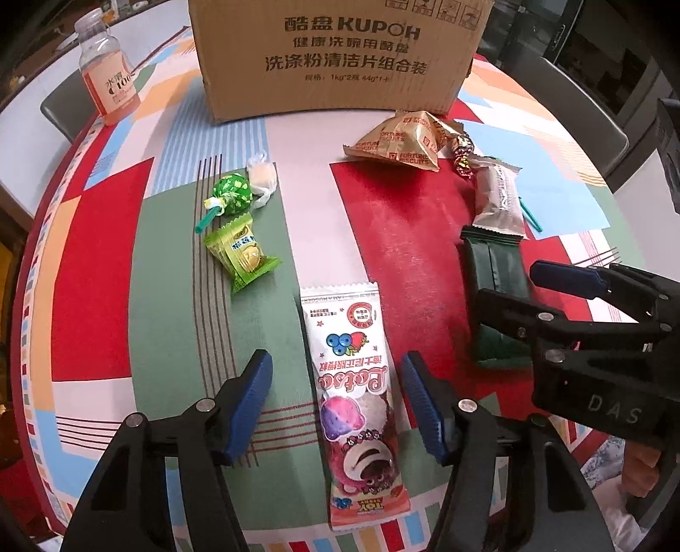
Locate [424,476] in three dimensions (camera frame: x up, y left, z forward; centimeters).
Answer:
(-9.7, -4.5, 10.5)

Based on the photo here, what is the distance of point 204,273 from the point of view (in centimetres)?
13.6

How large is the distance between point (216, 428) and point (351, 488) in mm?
70

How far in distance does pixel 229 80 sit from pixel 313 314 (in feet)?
0.628

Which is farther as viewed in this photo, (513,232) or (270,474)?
(513,232)

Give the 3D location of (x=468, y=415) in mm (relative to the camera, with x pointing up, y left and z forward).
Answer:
(-40, -42, 69)

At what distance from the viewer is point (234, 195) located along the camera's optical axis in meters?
0.134

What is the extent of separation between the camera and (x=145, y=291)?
0.129m

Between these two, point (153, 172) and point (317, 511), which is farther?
point (153, 172)

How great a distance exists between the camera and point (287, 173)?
16.7 centimetres

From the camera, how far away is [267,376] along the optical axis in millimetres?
111

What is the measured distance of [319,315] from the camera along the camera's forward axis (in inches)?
4.98

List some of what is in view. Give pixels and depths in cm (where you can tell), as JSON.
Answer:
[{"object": "pink-and-white Lotso snack pouch", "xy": [355, 408], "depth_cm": 10.8}, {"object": "patchwork tablecloth", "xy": [98, 272]}]

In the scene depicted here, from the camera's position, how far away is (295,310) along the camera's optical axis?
13.3 centimetres

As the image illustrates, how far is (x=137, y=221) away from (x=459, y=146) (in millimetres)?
258

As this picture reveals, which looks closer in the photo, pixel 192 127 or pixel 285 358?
pixel 285 358

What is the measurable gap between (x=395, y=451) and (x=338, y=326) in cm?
6.7

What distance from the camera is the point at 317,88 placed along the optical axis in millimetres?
170
